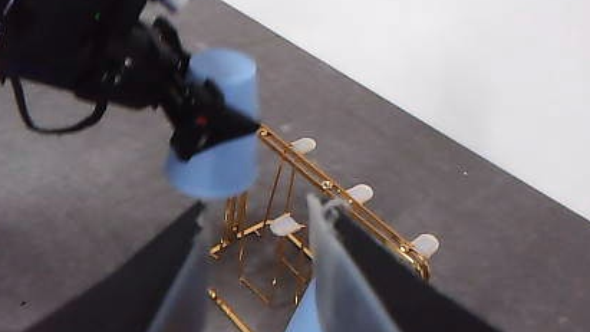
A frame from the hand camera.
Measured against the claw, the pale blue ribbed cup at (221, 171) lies left.
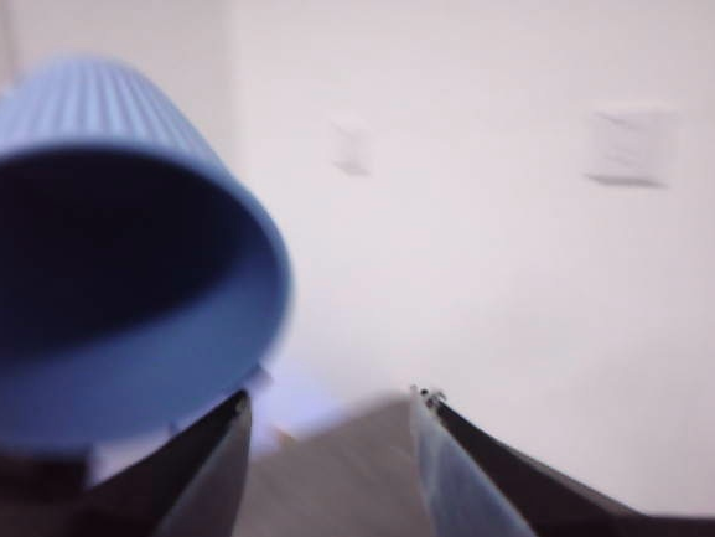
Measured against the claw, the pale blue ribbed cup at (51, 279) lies left.
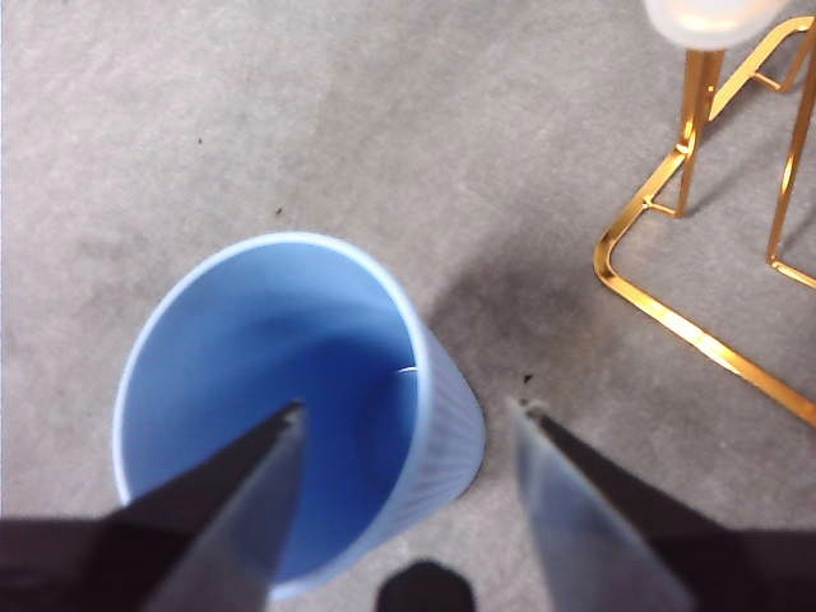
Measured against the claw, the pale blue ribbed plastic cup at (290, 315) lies left.
